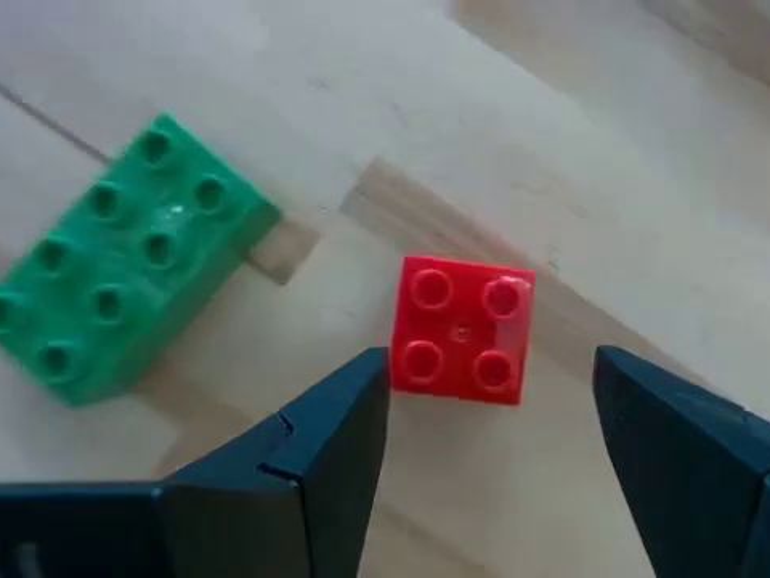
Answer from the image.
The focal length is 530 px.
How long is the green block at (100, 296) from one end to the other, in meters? 0.061
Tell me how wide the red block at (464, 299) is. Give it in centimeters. 3.0
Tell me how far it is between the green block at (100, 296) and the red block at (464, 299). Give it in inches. 3.1
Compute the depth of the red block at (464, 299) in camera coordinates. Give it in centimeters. 12.0
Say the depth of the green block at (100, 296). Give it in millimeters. 113
